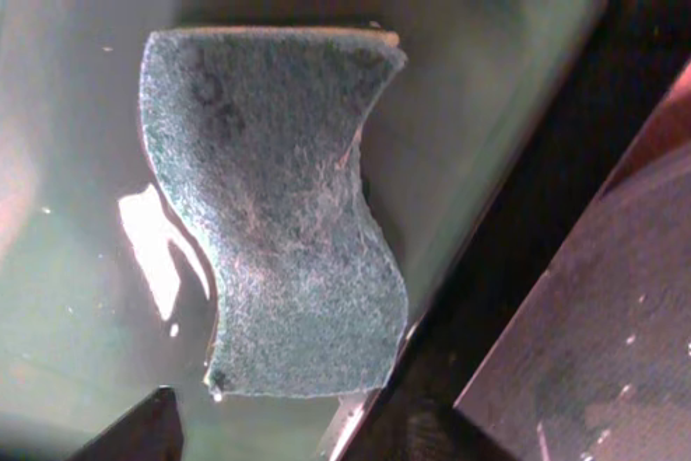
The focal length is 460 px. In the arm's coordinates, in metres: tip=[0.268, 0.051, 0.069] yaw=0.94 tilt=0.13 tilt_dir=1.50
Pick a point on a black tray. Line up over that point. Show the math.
Black tray: at (630, 349)
Spot straight below the gripper: (275, 296)
Error right in the image: about 0.161 m
Error up in the image: about -0.047 m
Image right, in the arm's axes = (cos(yaw), sin(yaw)) = (cos(0.94), sin(0.94)) = (0.590, 0.808)
Image up, in the arm's axes = (-sin(yaw), cos(yaw)) = (-0.808, 0.590)
Move = error right * image right + error up * image up = 0.161 * (0.590, 0.808) + (-0.047) * (-0.808, 0.590) = (0.133, 0.102) m
Target = tip + move = (0.268, 0.051) + (0.133, 0.102) = (0.401, 0.153) m
Distance to move = sqrt(0.133^2 + 0.102^2) = 0.168 m
Already lined up (within 0.02 m)? 0.168 >= 0.02, so no
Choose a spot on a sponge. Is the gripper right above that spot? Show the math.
Sponge: at (281, 210)
Spot straight below the gripper: (275, 296)
Error right in the image: about 0.002 m
Error up in the image: about 0.029 m
Image right, in the arm's axes = (cos(yaw), sin(yaw)) = (cos(0.94), sin(0.94)) = (0.590, 0.808)
Image up, in the arm's axes = (-sin(yaw), cos(yaw)) = (-0.808, 0.590)
Move = error right * image right + error up * image up = 0.002 * (0.590, 0.808) + 0.029 * (-0.808, 0.590) = (-0.022, 0.019) m
Target = tip + move = (0.268, 0.051) + (-0.022, 0.019) = (0.246, 0.070) m
Distance to move = sqrt((-0.022)^2 + 0.019^2) = 0.029 m
Lined up (within 0.02 m)? 0.029 >= 0.02, so no
